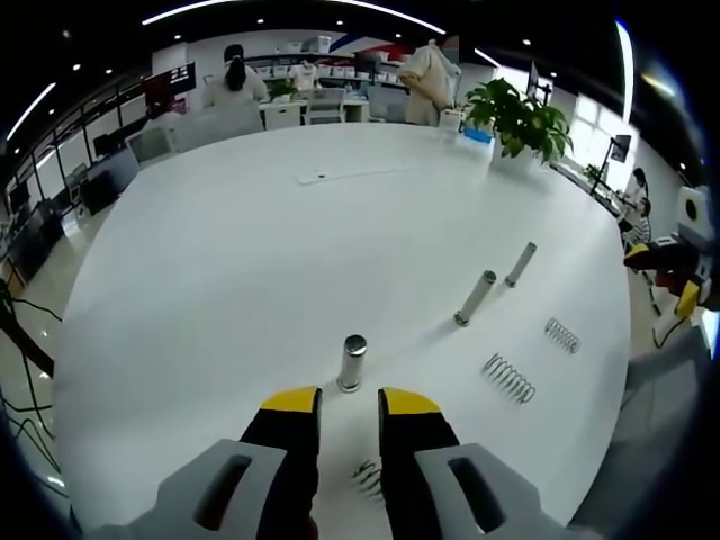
Query: Find the depth of pixel (198, 201). A rough figure will do.
Result: I'd estimate 13in.
Query: How far off is pixel (434, 397) from whoever took this picture? A rough figure will do.
Result: I'd estimate 6in.
Query: What's the 3D distance pixel (476, 102) to pixel (386, 195)? A rough figure will do.
Result: Roughly 24in in a straight line.
Query: Depth of pixel (476, 102) from the viewer? A rough figure will do.
Result: 21in, roughly.
Query: I'd like to know the distance between pixel (434, 397) and pixel (527, 322). A rough figure will do.
Result: I get 6in.
Query: From the viewpoint of this shot, is pixel (386, 195) under 30in away? True or false?
Result: true
Query: Now find how far pixel (219, 287) is from pixel (198, 201). A rough figure will do.
Result: It comes to 9in.
Query: Depth ordering question: pixel (527, 322) in front of pixel (522, 279) relative to the camera? True or false?
Result: true
